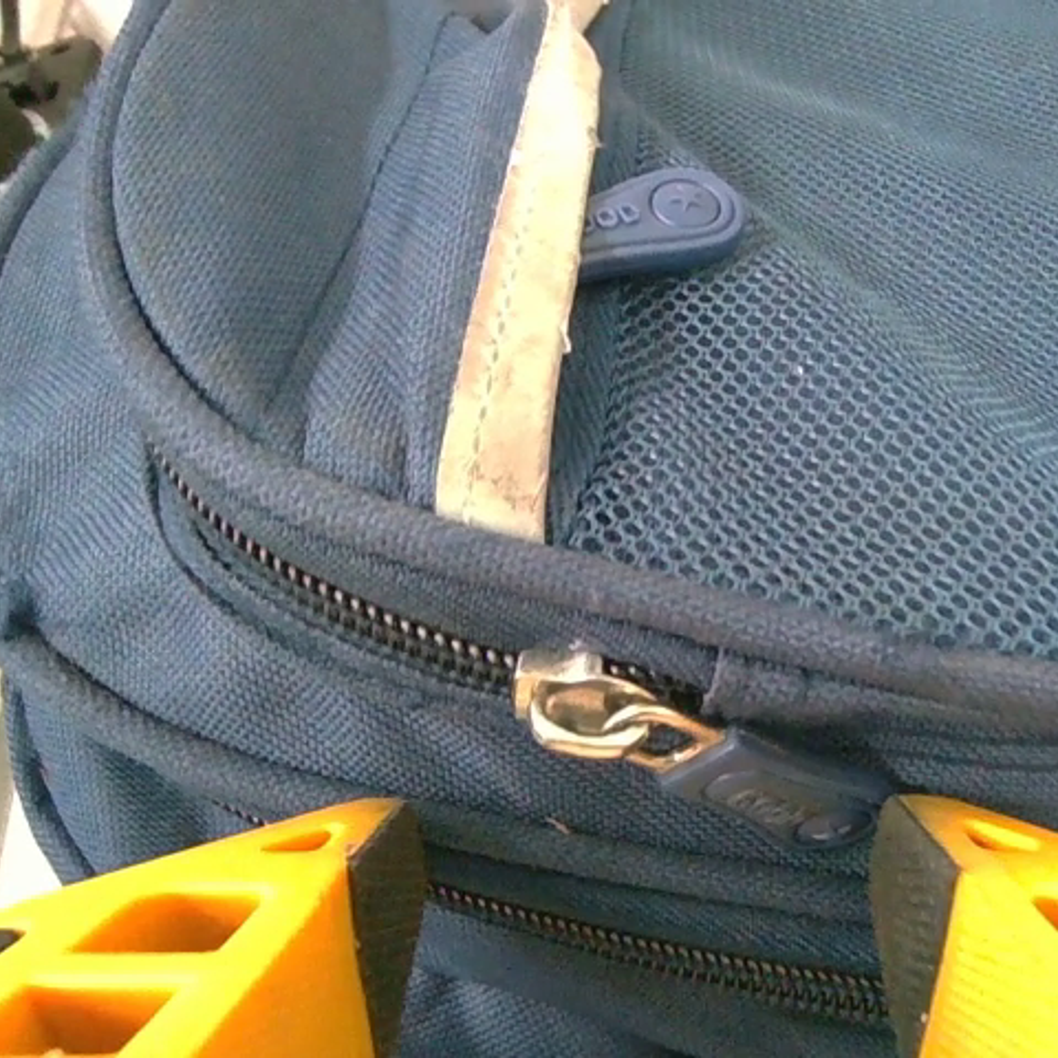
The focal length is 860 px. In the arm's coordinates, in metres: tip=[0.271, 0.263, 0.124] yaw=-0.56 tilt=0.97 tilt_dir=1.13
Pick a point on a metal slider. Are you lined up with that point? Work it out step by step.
Metal slider: at (585, 717)
Spot straight below the gripper: (666, 858)
Gap right in the picture ≈ -0.004 m
Gap up in the picture ≈ 0.010 m
Picture right, in the arm's axes = (cos(yaw), sin(yaw)) = (cos(-0.56), sin(-0.56)) = (0.847, -0.531)
Picture up, in the arm's axes = (-sin(yaw), cos(yaw)) = (0.531, 0.847)
Move = gap right × picture right + gap up × picture up = -0.004 × (0.847, -0.531) + 0.010 × (0.531, 0.847) = (0.002, 0.011) m
New position = tip + move = (0.271, 0.263) + (0.002, 0.011) = (0.273, 0.274) m
Distance to move = √(0.002² + 0.011²) = 0.011 m
Lined up (within 0.02 m)? 0.011 < 0.02, so yes
